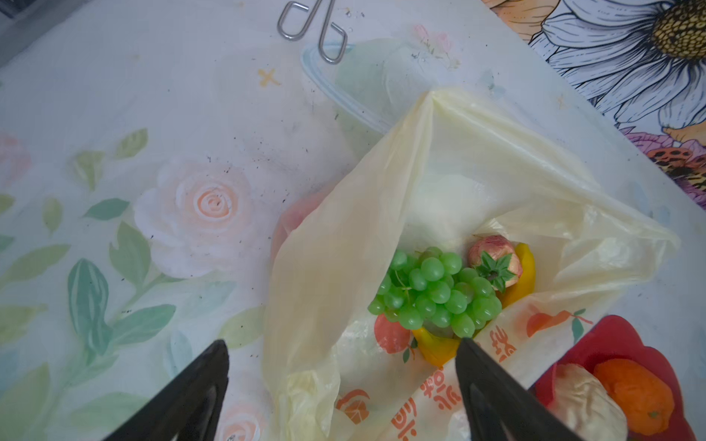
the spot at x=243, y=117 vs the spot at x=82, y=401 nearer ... The spot at x=82, y=401
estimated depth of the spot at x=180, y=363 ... 8 inches
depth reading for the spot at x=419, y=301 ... 9 inches
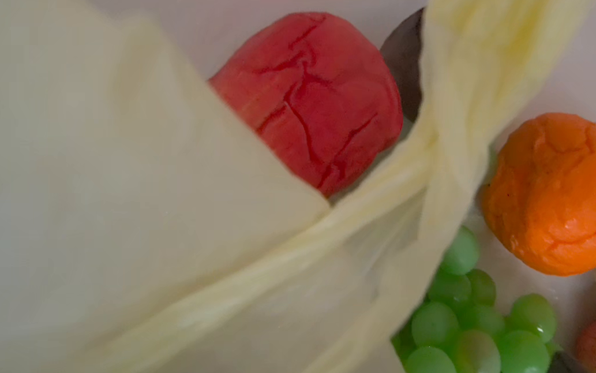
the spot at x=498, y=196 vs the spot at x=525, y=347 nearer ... The spot at x=525, y=347
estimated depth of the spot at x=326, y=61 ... 5 inches
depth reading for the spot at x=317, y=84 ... 5 inches
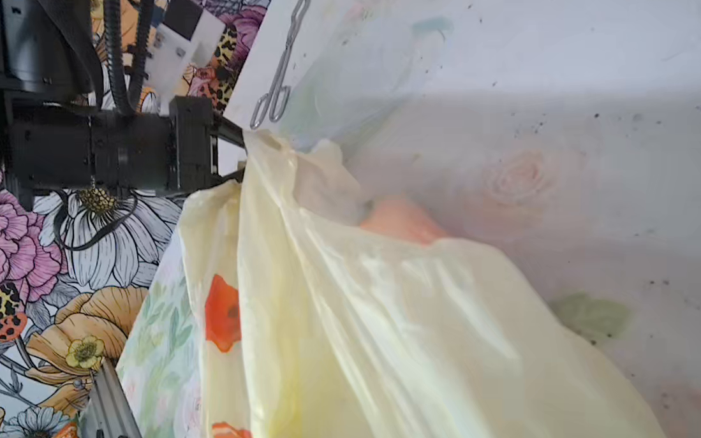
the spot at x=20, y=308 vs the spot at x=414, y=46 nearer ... The spot at x=414, y=46
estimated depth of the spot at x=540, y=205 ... 11 inches
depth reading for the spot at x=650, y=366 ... 9 inches
